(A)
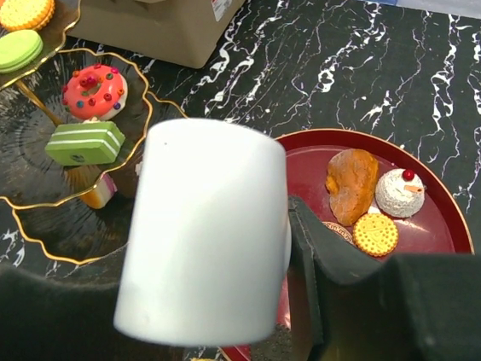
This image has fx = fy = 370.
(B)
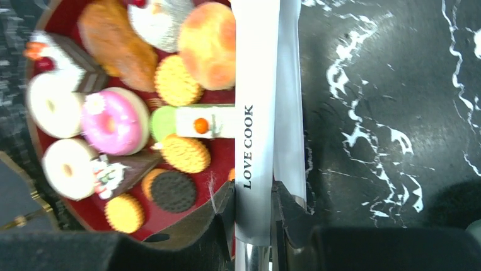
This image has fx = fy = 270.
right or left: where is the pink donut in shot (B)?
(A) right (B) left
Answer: B
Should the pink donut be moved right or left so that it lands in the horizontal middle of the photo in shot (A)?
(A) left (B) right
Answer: B
